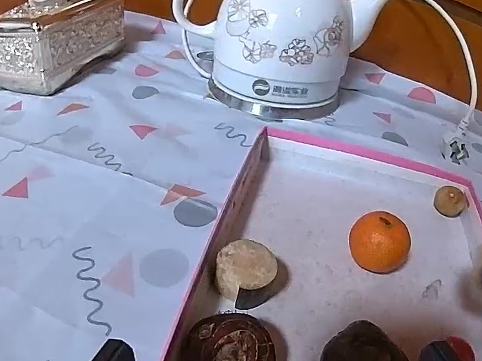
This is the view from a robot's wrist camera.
With the photo rotated by one half turn, is the pale-topped dark stub to the left or right of the orange near (x=379, y=241)?
Answer: right
After the wrist spins the camera 360 degrees about its viewing axis, where does the orange near (x=379, y=241) appear, right or left?
Answer: right
Turn the image a quarter turn counterclockwise. Which of the dark wrinkled fruit near (x=234, y=358) or the white kettle would then be further right?
Answer: the dark wrinkled fruit
Stitching this image onto the left end of a panorama, would the silver tissue box near (x=57, y=40) sit nearer the stitch line than the far edge?
Answer: no
Would a student be correct in claiming the camera is closer to the white kettle than to the dark wrinkled fruit near (x=234, y=358)?
Answer: no
When sorting by increasing size, is it an error if the orange near (x=379, y=241) comes earlier than the silver tissue box near (x=57, y=40)?
Answer: no
